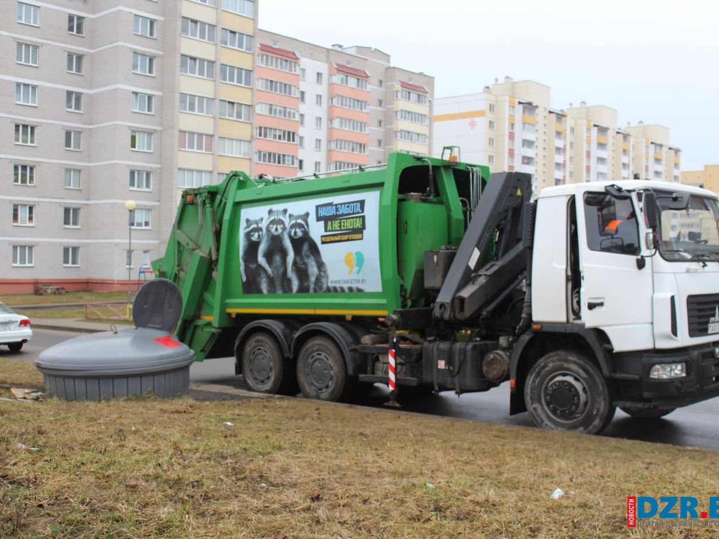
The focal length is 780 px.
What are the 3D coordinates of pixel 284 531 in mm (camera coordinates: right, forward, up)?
(-393, 4087, -1366)

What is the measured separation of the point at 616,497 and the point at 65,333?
22.9 m

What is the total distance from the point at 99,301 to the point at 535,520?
41647 millimetres

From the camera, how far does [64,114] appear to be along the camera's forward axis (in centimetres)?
5247

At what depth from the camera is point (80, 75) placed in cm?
5340

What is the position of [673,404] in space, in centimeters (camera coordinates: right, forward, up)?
(307, 768, -132)

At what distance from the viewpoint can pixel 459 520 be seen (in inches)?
169

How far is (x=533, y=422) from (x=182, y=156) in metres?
49.2

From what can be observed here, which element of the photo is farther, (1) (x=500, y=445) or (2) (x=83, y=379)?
(2) (x=83, y=379)

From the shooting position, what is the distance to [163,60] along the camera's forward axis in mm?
54614

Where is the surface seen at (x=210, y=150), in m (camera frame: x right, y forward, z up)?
(-10.72, 56.45, 8.58)

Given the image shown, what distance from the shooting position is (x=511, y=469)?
5.58m

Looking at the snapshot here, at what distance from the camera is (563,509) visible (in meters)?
4.45

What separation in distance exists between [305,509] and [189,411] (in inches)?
160

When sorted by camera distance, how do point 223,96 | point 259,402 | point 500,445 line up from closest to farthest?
point 500,445 → point 259,402 → point 223,96

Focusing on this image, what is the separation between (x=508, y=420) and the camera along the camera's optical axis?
380 inches

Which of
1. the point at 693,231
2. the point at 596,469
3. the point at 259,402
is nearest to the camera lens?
the point at 596,469

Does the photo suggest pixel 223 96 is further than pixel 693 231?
Yes

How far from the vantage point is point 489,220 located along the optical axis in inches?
368

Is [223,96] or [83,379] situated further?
[223,96]

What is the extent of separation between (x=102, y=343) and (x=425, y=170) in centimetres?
453

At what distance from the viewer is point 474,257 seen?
9.26 metres

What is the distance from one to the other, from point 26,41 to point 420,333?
159 feet
